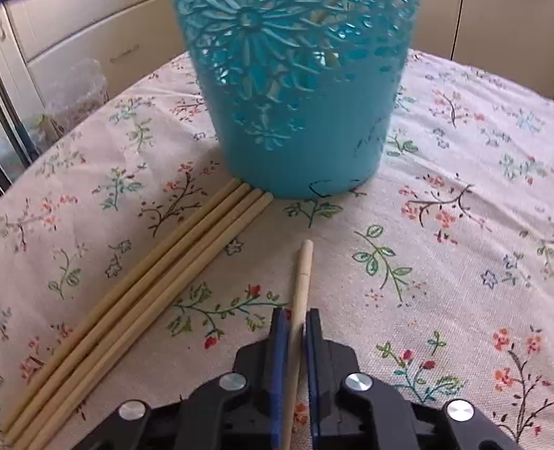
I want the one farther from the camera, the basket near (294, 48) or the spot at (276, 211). spot at (276, 211)
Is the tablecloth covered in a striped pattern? No, it's a floral pattern.
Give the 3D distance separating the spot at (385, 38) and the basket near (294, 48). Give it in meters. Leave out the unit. 0.04
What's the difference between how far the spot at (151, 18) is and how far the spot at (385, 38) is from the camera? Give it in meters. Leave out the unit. 0.96
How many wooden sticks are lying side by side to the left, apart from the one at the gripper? There are three wooden sticks lying side by side.
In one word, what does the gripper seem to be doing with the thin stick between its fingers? Grasping
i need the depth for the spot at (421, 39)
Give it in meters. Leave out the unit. 0.84
